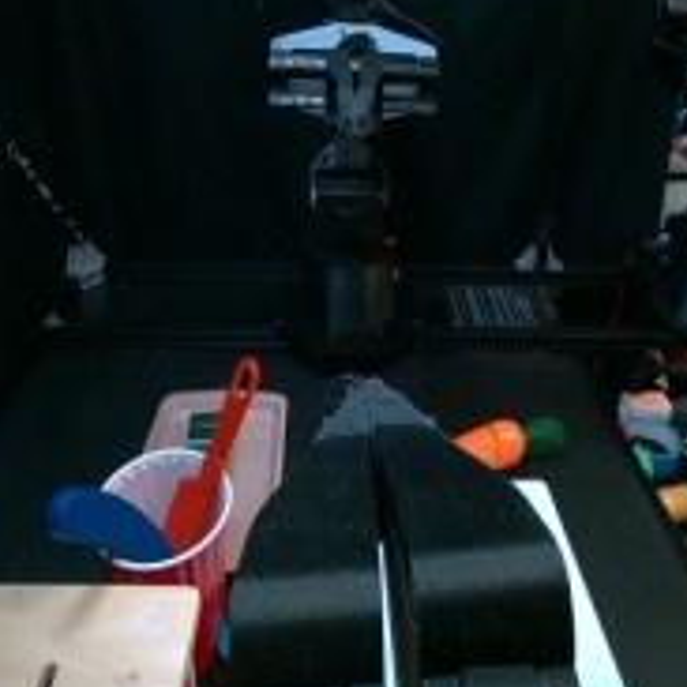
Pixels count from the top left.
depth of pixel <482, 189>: 98.8 centimeters.
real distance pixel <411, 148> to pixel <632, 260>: 43.5 centimeters.
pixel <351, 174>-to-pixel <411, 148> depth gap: 15.9 centimeters.
